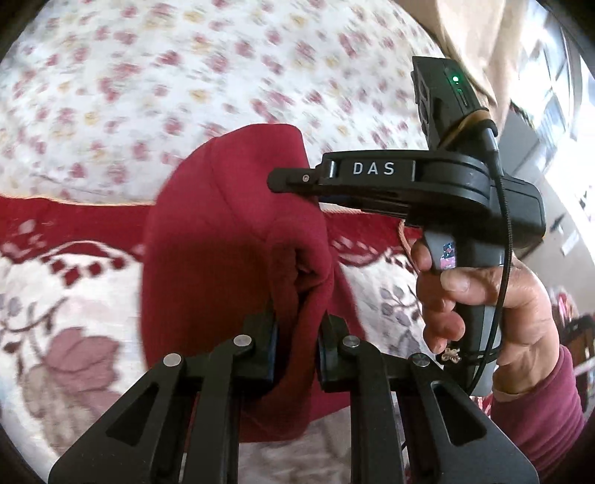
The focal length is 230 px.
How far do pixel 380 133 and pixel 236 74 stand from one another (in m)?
0.315

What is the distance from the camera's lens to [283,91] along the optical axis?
307 millimetres

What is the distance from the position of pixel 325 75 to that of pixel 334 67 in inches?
1.02

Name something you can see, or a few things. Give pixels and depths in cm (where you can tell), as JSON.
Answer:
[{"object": "floral white bedspread", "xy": [167, 82], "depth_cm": 21.8}, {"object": "dark red garment", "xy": [222, 231]}]

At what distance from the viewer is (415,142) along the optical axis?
477 mm

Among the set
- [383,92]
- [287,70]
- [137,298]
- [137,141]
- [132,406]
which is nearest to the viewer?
[132,406]

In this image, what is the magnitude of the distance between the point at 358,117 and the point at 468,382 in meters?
0.454

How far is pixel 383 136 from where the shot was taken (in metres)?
0.429

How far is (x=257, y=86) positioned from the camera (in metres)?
0.284

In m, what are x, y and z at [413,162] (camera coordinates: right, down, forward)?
(0.041, -0.028, 0.068)

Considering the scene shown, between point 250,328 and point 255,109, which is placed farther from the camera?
point 255,109

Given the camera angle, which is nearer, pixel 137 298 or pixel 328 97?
pixel 137 298

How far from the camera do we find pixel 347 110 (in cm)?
37.8

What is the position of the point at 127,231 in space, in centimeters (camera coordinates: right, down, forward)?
(-21.3, -1.7, 23.5)

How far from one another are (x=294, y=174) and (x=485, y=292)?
11.7cm

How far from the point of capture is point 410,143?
470 mm

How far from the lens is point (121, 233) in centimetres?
22.8

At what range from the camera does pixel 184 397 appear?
6.1 cm
